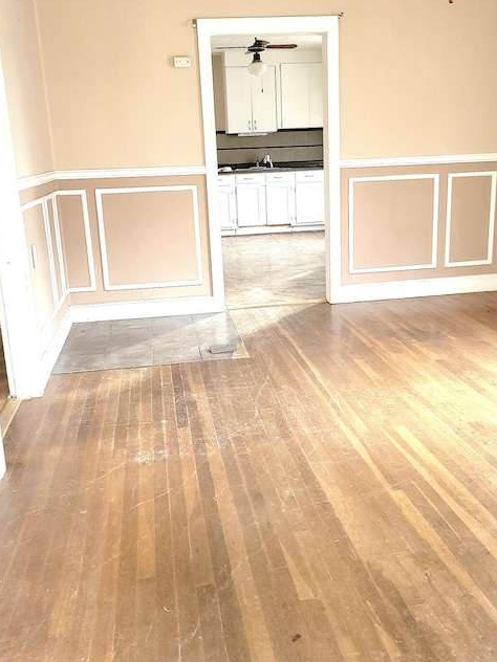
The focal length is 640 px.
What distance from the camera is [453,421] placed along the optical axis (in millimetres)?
3144

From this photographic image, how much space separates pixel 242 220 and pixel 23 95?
5738 millimetres

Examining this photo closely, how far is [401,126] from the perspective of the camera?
518 cm

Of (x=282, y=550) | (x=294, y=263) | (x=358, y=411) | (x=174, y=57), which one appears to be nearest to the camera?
(x=282, y=550)

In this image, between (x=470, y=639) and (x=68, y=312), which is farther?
(x=68, y=312)

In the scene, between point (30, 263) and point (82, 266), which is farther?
point (82, 266)

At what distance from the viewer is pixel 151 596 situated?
79.7 inches

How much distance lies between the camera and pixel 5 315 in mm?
3568

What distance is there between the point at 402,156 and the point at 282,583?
4.08 meters

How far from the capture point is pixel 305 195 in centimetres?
957

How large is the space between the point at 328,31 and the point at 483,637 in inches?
176

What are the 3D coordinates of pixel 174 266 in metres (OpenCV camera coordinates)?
(-0.61, -0.53, 5.27)

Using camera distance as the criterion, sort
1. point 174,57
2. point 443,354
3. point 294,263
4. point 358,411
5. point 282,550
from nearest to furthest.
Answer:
point 282,550
point 358,411
point 443,354
point 174,57
point 294,263

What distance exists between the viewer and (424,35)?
5021 millimetres

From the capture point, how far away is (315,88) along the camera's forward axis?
982 centimetres

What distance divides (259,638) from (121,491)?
1014 millimetres

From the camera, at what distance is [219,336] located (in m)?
4.65

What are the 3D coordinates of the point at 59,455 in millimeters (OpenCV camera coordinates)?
(-875, 574, 3003)

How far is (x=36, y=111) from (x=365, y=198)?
262 cm

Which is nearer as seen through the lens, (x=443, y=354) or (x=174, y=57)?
(x=443, y=354)

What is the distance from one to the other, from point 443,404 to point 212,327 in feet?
6.81

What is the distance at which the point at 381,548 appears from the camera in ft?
7.22

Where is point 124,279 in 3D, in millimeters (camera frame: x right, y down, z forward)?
(-1012, -425, 5234)
